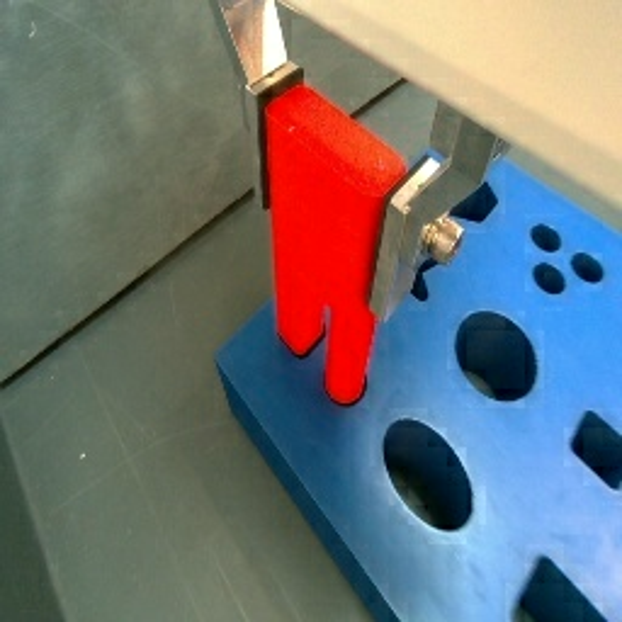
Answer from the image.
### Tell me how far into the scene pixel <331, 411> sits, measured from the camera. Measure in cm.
Maybe 19.3 cm.

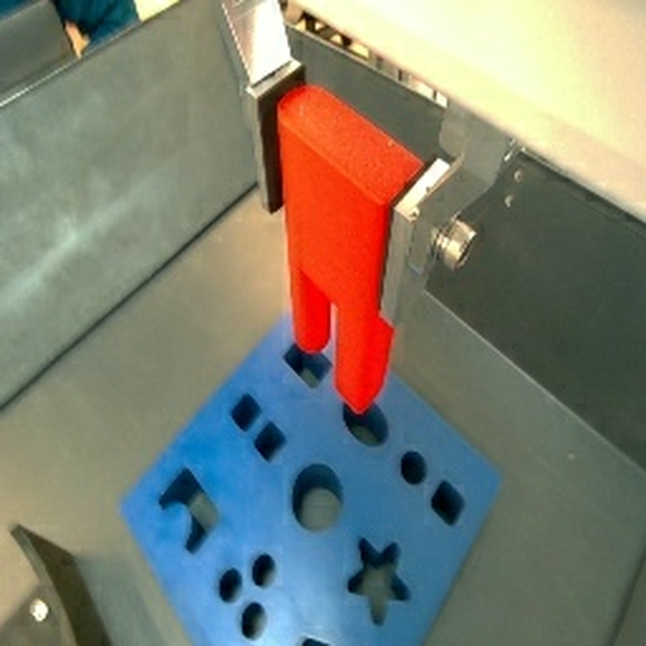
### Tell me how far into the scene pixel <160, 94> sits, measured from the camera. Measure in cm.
Maybe 48.9 cm.

